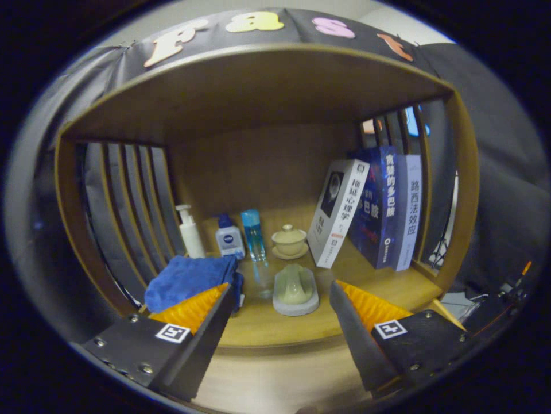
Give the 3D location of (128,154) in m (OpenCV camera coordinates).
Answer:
(-0.291, -0.123, 0.273)

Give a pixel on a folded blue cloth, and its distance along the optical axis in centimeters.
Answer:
[189,279], 28.5 centimeters

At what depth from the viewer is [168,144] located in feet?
1.344

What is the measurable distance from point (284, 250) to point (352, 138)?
396 millimetres

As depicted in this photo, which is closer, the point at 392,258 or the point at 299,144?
the point at 392,258

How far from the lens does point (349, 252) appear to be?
426 mm

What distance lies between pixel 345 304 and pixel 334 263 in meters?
0.307

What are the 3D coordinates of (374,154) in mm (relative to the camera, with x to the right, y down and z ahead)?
(173, -108, 288)

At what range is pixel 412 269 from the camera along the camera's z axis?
0.287m

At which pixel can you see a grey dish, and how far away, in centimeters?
(295, 307), 24.5 centimeters

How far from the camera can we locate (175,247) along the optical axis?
1.385 feet

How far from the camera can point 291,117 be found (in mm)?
381

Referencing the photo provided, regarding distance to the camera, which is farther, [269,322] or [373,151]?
[373,151]

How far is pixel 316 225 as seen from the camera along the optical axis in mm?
461

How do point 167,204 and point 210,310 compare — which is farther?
point 167,204

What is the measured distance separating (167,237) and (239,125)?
0.348m

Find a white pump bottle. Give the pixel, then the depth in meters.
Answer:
(190, 233), 0.418 meters

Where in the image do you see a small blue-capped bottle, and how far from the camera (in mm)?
(229,238), 440 mm

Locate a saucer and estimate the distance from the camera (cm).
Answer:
(290, 255), 42.7 cm

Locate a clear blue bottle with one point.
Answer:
(253, 234)

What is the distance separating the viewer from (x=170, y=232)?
0.415 metres

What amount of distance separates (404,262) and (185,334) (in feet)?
1.241

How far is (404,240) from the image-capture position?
27.7cm
